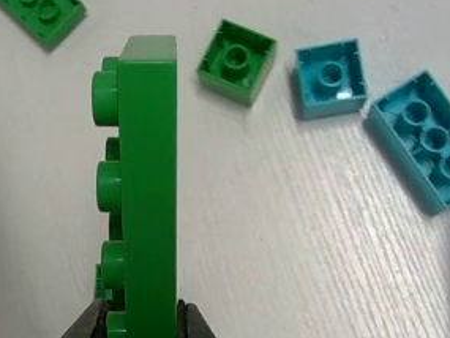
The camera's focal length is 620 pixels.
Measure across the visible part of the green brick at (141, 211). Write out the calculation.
Actual size ≈ 1.4 cm
Endpoints: (101, 211), (176, 211)
Size in pixels = 176 - 101 = 75 px
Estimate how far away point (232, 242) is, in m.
0.332
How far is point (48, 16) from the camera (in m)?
0.358
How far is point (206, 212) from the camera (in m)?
0.336
